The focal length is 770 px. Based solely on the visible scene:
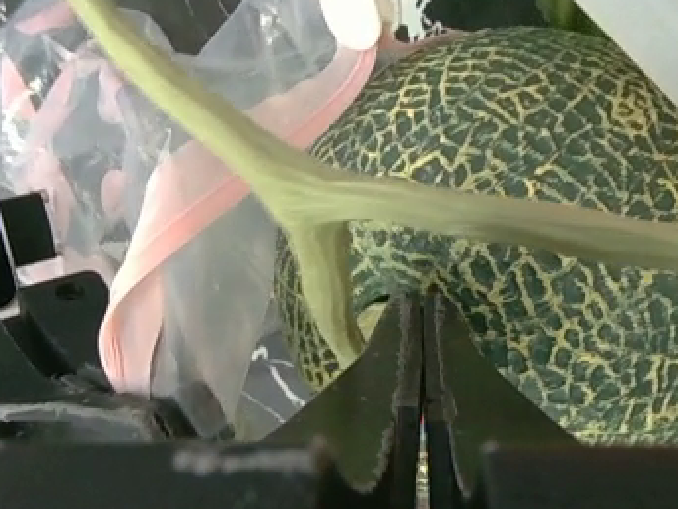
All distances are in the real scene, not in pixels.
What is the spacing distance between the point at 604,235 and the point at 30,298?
16.5cm

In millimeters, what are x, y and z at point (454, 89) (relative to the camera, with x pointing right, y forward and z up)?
(24, 157, 34)

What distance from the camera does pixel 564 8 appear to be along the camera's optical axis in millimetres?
220

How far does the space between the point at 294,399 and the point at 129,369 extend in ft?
0.676

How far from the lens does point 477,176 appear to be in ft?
0.466

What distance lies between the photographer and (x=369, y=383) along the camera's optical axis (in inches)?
3.91

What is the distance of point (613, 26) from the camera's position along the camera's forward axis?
120mm

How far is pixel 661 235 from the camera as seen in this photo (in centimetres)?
11.8

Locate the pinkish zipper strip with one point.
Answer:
(178,231)

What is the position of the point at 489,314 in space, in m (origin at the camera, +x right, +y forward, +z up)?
(0.028, 0.141, -0.011)

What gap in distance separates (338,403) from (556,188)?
66 mm

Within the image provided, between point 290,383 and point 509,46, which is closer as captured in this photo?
point 509,46

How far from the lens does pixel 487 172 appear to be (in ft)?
0.464

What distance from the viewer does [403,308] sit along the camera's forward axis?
135 millimetres

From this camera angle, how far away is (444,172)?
14.5 centimetres

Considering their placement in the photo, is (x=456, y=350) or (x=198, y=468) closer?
(x=198, y=468)

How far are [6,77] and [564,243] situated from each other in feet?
1.275

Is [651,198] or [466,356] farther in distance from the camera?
[651,198]

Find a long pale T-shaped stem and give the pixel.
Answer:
(209, 135)
